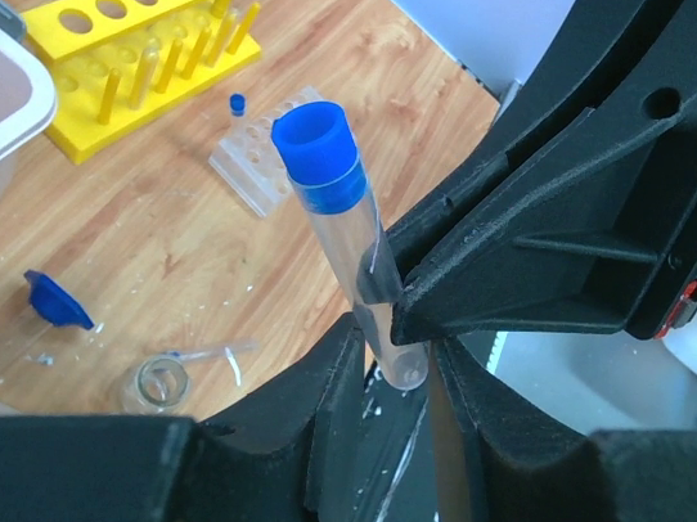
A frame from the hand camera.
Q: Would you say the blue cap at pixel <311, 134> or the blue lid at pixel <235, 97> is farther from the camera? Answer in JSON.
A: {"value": "blue lid"}
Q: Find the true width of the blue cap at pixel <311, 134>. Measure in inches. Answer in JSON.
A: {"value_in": 0.5}
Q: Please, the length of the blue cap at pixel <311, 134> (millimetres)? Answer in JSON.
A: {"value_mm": 19}
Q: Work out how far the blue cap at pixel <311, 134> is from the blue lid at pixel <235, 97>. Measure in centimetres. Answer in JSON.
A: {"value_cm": 39.9}
